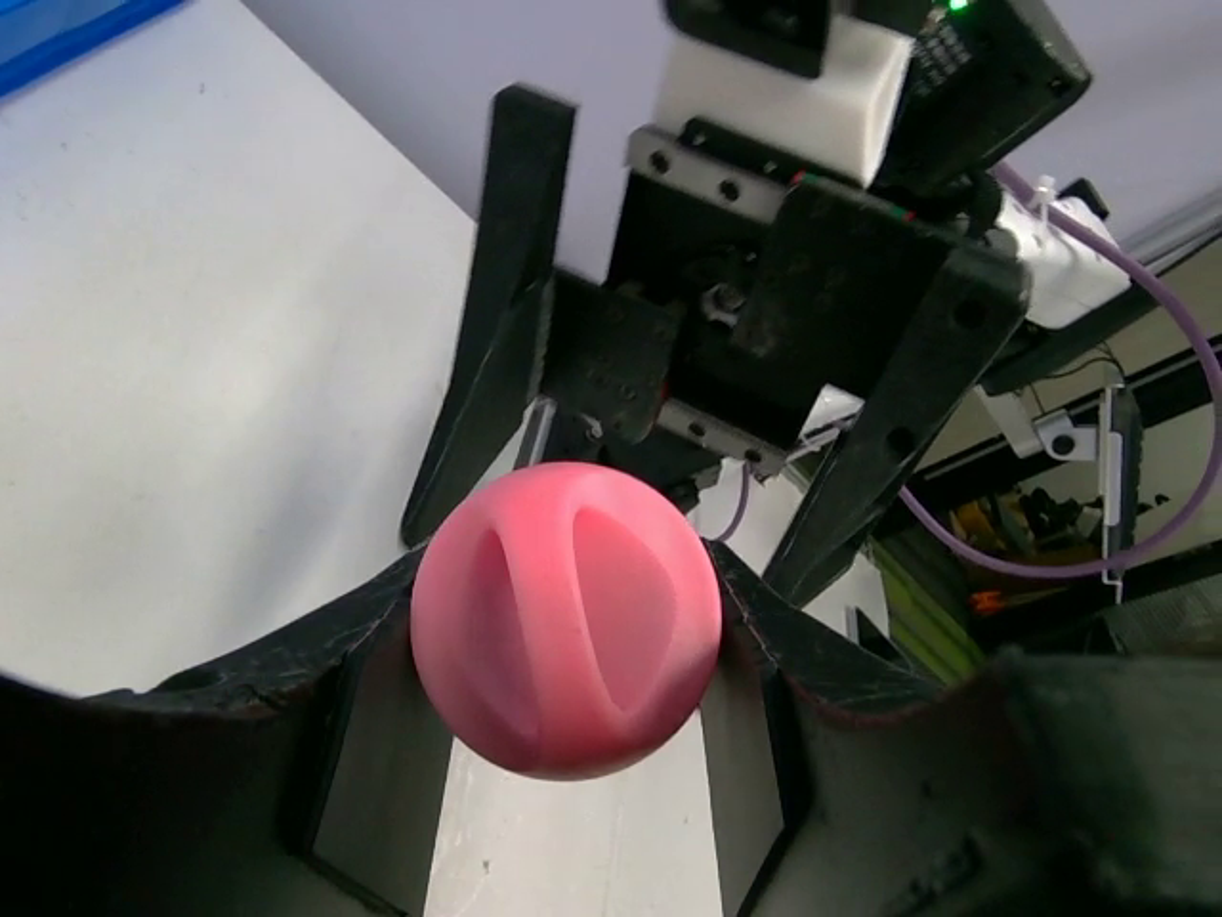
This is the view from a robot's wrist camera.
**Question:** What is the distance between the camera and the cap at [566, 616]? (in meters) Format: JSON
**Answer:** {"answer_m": 0.10}

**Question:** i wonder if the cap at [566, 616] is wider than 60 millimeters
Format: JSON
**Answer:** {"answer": false}

